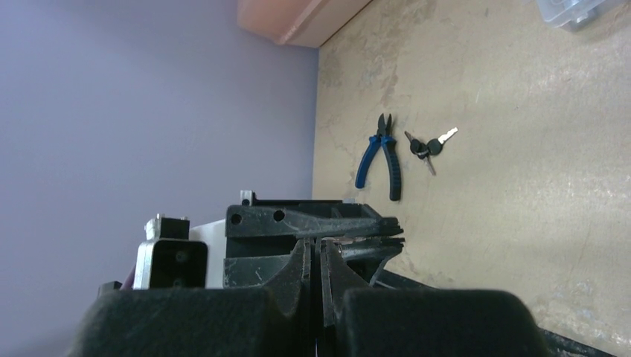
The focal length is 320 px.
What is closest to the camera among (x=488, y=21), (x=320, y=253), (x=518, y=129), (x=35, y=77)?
(x=320, y=253)

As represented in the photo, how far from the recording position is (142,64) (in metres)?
0.671

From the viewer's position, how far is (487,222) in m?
0.394

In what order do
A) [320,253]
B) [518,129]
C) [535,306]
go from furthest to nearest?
1. [518,129]
2. [535,306]
3. [320,253]

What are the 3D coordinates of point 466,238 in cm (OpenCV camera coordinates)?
(18.9, 7.2, 41.9)

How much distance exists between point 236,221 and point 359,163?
1.461 feet

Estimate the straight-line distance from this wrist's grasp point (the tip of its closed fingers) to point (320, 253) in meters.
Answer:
0.031

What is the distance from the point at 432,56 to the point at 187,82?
0.518m

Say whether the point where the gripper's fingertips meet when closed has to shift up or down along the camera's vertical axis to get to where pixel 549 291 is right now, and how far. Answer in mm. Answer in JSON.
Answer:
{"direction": "down", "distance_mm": 86}

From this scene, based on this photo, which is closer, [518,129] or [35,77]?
[518,129]

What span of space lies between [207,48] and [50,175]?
0.405m

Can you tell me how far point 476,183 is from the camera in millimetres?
409

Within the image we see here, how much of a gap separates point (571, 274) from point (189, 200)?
0.677 metres

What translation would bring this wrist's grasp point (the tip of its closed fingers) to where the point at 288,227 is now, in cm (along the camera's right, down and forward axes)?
(-1.9, 0.2, 5.5)

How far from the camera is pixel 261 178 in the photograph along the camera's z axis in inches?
31.15

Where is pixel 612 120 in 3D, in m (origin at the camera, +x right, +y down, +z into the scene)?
(0.264, -0.057, 0.290)

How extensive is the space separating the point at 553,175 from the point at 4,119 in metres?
0.849

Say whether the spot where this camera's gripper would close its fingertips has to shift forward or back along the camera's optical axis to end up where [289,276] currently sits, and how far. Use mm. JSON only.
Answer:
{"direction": "back", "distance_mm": 55}

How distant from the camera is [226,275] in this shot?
0.211 m

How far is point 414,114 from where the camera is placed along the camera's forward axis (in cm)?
51.5

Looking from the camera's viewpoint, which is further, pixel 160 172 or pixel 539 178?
pixel 160 172

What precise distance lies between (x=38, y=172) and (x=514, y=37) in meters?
0.800

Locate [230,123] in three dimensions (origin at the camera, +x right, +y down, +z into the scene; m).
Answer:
(-0.213, -0.140, 0.755)

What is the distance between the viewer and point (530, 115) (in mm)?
353

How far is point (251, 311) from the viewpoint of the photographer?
0.033 metres

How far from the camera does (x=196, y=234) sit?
0.788ft

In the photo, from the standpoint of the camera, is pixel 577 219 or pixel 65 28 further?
pixel 65 28
